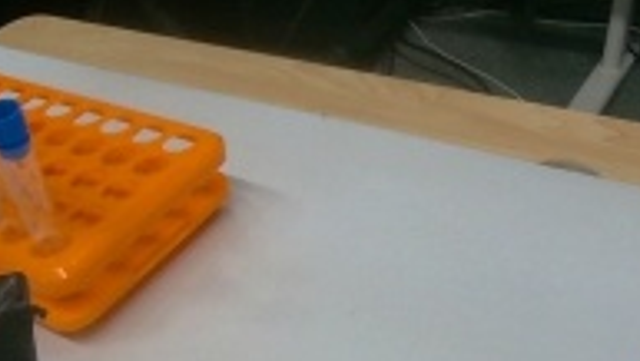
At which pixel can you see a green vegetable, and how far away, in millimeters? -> I can't spot any green vegetable.
Give a pixel on the orange rack, and its distance along the optical axis in millimeters. -> (107, 203), 336mm
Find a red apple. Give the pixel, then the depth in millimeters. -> The camera can't see the red apple from here.
